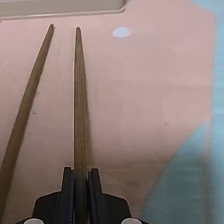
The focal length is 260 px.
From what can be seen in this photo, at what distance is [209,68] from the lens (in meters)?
0.231

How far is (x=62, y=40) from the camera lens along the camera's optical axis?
0.814 ft

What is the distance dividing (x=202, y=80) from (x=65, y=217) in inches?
7.05

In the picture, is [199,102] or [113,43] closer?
[199,102]

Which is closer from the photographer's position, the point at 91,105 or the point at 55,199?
the point at 55,199

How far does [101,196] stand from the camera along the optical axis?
0.099 meters

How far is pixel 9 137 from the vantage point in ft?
0.549

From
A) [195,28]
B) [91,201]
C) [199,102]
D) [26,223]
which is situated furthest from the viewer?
[195,28]

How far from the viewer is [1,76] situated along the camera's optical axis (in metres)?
0.209

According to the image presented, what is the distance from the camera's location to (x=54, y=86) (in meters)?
0.204

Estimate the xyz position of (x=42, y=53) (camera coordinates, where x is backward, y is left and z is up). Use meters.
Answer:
(-0.231, 0.064, 0.055)

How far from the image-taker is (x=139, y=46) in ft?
0.815

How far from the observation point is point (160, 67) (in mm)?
228

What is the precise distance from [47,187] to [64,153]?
2.6 centimetres

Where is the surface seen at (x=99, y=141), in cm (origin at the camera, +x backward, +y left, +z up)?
(-17.0, 0.8, -1.9)

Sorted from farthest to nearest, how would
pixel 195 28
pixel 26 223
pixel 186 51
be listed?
pixel 195 28
pixel 186 51
pixel 26 223

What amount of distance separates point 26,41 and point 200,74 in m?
0.174

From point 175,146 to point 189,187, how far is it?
32 mm

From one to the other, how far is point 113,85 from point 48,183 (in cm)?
9.6

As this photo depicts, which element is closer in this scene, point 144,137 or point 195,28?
point 144,137

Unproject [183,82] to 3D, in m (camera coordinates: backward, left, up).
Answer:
(-0.216, -0.063, 0.025)

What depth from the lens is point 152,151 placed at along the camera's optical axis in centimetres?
16.8

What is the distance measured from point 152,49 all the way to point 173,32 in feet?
0.156
